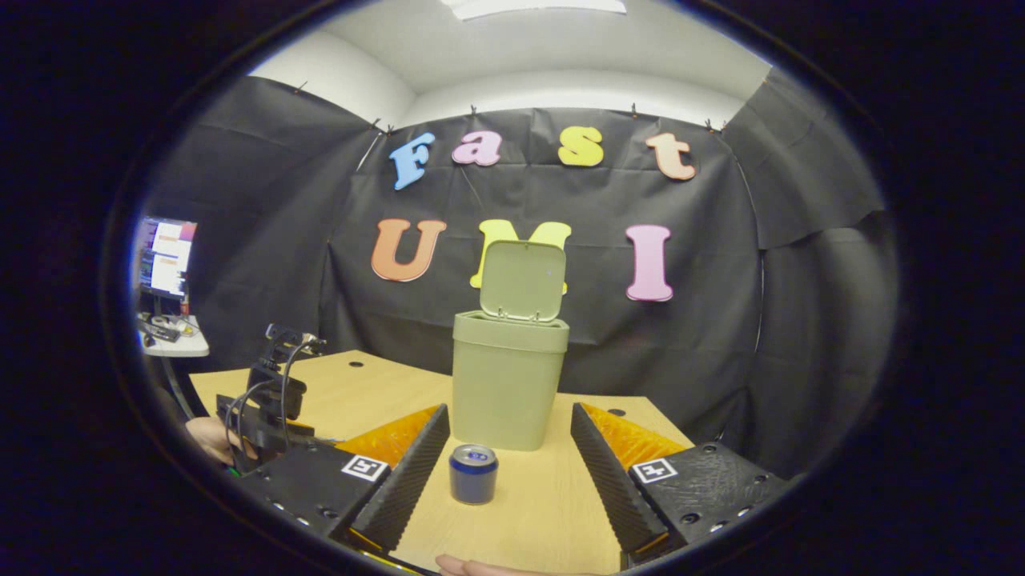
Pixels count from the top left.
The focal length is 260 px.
The distance between the lens and the pale green bin seen at (510,337) is 40.4 centimetres.
Edge to edge, the pale green bin seen at (510,337) spans 18.8 centimetres.
